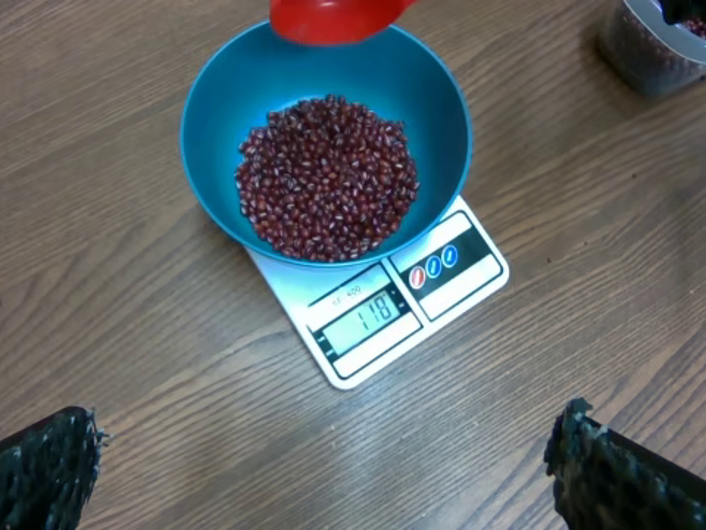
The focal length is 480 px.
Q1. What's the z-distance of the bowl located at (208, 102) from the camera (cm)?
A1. 29.1 cm

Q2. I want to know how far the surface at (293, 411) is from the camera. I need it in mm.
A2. 326 mm

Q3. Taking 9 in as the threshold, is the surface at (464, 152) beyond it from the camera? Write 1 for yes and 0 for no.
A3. 1

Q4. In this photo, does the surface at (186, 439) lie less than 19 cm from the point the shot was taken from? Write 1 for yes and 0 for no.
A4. 0

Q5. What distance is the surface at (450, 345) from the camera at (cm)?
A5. 34.6 cm

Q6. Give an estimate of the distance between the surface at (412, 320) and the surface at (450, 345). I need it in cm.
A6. 3.7 cm

